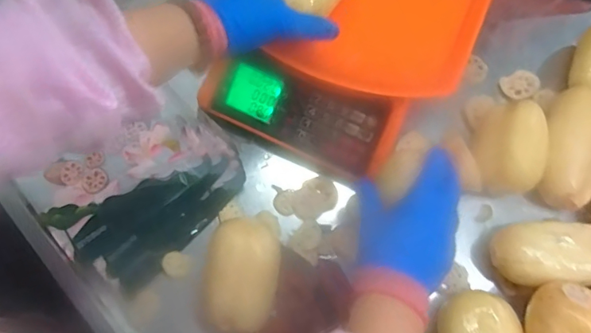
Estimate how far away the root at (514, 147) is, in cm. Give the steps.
Endpoints: (509, 102), (509, 194)
Real span ≈ 10.7 cm
Apparent span = 194 − 102 = 92 px
Focal length ≈ 470 px
Distance from the camera = focal length × real span / apparent span = 470 × 10.7 / 92 = 54.7 cm
